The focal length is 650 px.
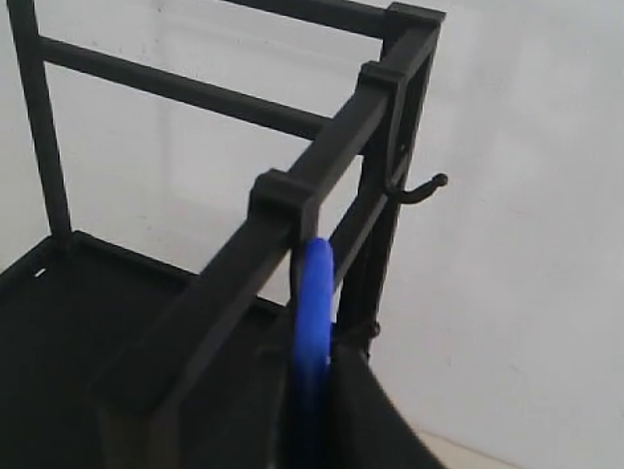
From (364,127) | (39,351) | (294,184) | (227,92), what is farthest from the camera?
(39,351)

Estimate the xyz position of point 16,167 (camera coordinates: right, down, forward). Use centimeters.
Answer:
(-26.8, -6.1, 59.7)

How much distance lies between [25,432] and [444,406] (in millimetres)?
330

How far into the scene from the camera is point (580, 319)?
0.447 m

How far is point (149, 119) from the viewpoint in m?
0.494

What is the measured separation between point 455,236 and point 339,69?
138 millimetres

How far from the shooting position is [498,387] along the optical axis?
20.07 inches

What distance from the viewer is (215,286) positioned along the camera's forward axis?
139 mm

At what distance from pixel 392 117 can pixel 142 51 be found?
0.982 feet

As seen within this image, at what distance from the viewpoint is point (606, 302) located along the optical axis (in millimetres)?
433

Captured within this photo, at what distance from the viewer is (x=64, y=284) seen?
16.98 inches

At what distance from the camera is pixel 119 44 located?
476 millimetres

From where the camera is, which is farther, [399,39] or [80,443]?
[80,443]

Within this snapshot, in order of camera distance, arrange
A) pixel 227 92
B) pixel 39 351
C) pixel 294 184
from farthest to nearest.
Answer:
pixel 39 351
pixel 227 92
pixel 294 184

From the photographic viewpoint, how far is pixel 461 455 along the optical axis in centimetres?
55.2

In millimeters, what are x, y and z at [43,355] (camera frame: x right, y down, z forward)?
(-156, 70, 383)

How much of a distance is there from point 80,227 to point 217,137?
0.193 meters

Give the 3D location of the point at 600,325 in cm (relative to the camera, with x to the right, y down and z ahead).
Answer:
(19.5, 6.1, 44.4)

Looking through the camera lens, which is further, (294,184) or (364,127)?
(364,127)

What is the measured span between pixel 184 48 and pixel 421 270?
232 mm

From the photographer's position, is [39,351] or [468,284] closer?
[39,351]

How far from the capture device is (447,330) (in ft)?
1.636

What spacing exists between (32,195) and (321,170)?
50.6 centimetres
